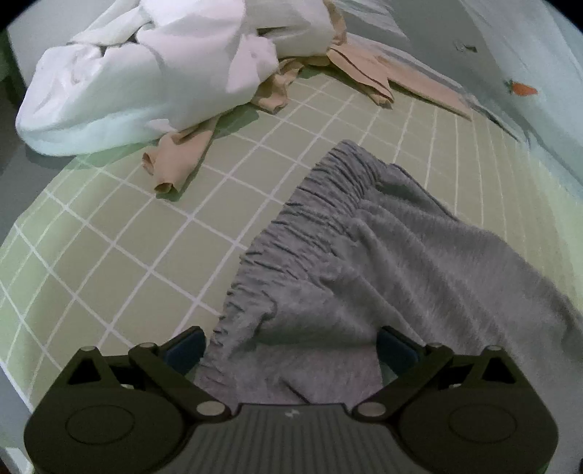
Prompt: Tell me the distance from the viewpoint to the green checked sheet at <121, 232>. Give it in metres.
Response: roughly 0.172 metres

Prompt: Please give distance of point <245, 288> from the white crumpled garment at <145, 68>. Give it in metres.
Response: roughly 0.194 metres

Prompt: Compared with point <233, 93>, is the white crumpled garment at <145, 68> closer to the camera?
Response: yes

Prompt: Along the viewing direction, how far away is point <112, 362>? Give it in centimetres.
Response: roughly 7.8 centimetres

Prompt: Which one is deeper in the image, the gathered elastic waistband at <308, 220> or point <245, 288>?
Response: the gathered elastic waistband at <308, 220>

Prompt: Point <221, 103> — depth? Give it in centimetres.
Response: roughly 20.1 centimetres

